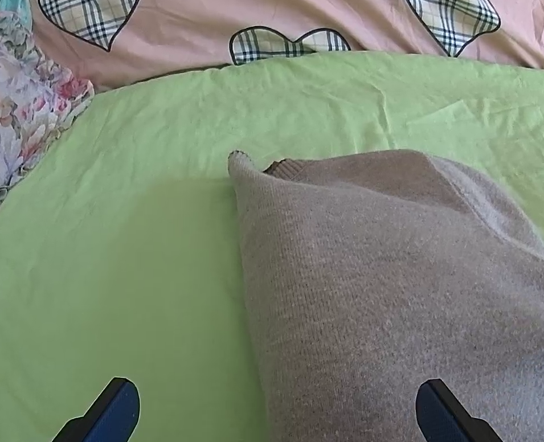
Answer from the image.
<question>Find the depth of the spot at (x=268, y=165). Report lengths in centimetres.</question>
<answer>About 37.2 cm</answer>
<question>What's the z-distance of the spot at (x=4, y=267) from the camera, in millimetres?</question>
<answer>About 299 mm</answer>
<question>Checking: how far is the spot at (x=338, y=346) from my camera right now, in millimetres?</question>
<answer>About 146 mm</answer>
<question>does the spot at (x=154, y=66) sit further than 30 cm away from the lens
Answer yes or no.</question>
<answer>Yes</answer>
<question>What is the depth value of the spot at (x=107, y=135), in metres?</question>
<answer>About 0.454 m</answer>
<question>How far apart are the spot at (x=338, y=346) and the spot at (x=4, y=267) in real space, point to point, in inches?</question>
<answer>About 14.0 in</answer>
